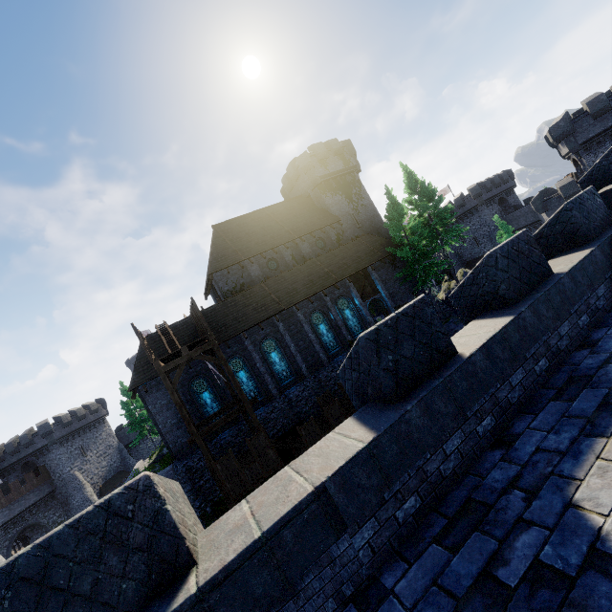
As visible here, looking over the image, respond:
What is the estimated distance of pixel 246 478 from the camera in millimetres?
15664

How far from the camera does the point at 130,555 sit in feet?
8.90

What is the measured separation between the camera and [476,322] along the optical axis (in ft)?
17.5

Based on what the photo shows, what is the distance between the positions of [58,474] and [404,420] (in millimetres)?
56784

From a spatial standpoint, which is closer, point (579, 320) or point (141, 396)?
point (579, 320)

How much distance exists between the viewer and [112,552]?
2.67 m

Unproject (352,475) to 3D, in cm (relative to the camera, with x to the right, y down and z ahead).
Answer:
(48, 177, 320)

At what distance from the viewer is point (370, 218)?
1404 inches

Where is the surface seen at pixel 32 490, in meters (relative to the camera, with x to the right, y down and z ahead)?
(-35.60, 24.01, 39.91)

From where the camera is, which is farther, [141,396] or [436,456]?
[141,396]

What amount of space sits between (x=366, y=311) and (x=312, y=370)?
25.0 feet

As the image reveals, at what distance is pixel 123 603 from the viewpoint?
2625mm

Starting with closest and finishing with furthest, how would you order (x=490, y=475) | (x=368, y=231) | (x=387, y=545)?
1. (x=387, y=545)
2. (x=490, y=475)
3. (x=368, y=231)

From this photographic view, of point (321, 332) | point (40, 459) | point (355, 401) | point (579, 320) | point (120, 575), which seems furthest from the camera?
point (40, 459)

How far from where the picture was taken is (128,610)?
103 inches

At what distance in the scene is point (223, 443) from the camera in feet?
70.8

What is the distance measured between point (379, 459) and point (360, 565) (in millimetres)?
986

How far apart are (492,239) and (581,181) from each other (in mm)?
46463

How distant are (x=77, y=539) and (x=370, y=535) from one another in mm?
2682

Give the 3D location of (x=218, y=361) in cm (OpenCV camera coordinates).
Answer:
(-475, 304, 1661)

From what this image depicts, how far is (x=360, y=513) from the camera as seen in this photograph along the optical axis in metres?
3.14

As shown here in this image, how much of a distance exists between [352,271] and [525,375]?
25.0m
